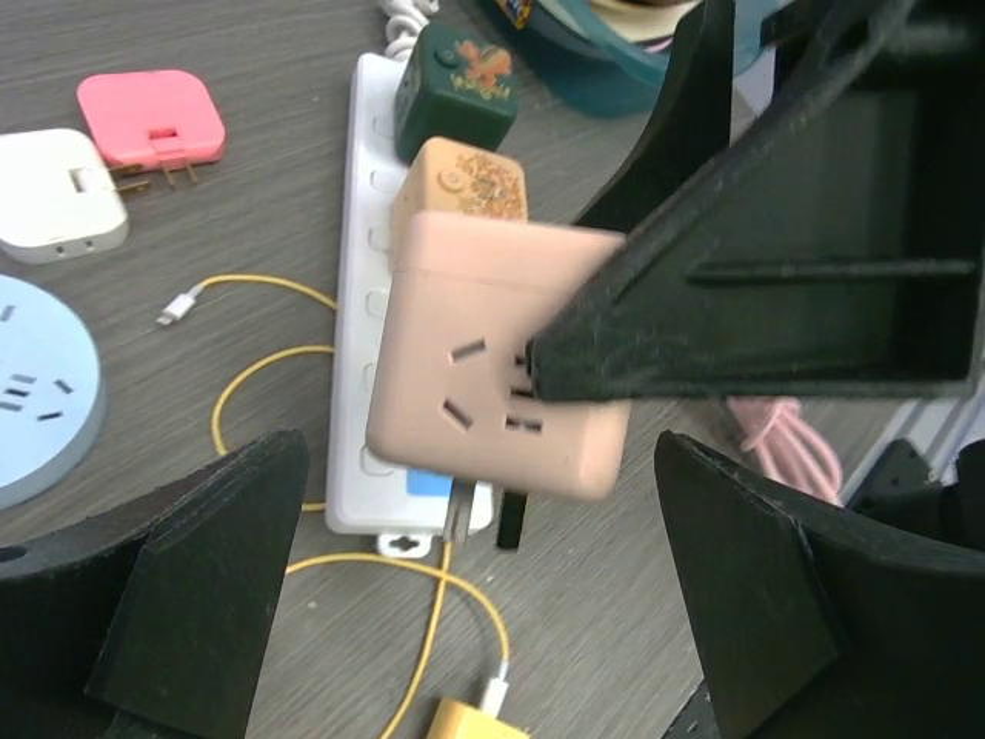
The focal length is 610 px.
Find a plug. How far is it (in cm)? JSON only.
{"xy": [456, 411], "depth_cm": 12.7}
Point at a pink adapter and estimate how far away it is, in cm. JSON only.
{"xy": [151, 119], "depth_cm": 32.5}
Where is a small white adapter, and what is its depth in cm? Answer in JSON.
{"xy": [63, 211], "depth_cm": 29.0}
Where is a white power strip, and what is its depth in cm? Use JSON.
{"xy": [394, 504], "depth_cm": 28.1}
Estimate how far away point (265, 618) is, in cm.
12.2
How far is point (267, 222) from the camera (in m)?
0.348
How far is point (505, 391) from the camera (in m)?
0.125
